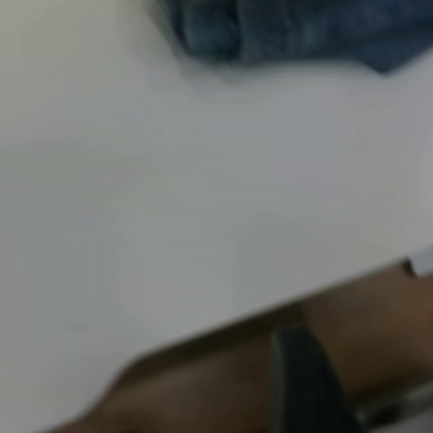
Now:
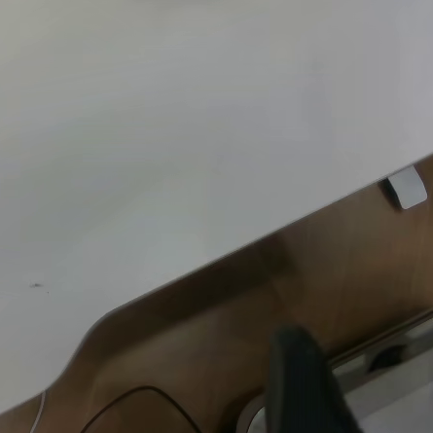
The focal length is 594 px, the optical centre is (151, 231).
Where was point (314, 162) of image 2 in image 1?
[330, 247]
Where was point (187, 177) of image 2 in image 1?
[215, 248]
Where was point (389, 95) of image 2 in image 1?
[403, 195]
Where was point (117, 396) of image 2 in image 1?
[119, 425]
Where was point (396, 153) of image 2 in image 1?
[404, 246]
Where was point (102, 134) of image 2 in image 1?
[145, 202]
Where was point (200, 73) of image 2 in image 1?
[237, 158]
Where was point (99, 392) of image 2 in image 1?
[103, 420]
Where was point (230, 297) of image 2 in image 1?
[239, 342]
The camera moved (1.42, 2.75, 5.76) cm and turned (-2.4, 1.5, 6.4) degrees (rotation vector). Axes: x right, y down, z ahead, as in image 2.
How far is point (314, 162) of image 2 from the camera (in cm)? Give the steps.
Match in image 1: (330, 247)
Lens distortion: small
Without the rotation = (330, 247) rotated by (2.4, -1.5, -6.4) degrees = (313, 203)
Disparity in y = 203 - 162 = 41 px
Pixels from centre = 203 - 231 = -28 px
Depth = (focal length * move down - pixels from centre * move ahead) / disparity = (594 * 2.75 - (-28) * 5.76) / 41 = (1633.5 - (-161.28)) / 41 = 1794.78 / 41 = 43.8 cm
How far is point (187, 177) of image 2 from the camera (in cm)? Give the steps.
Match in image 1: (215, 248)
Lens distortion: small
Without the rotation = (215, 248) rotated by (2.4, -1.5, -6.4) degrees = (199, 217)
Disparity in y = 217 - 177 = 40 px
Pixels from centre = 217 - 231 = -14 px
Depth = (focal length * move down - pixels from centre * move ahead) / disparity = (594 * 2.75 - (-14) * 5.76) / 40 = (1633.5 - (-80.64)) / 40 = 1714.14 / 40 = 42.9 cm
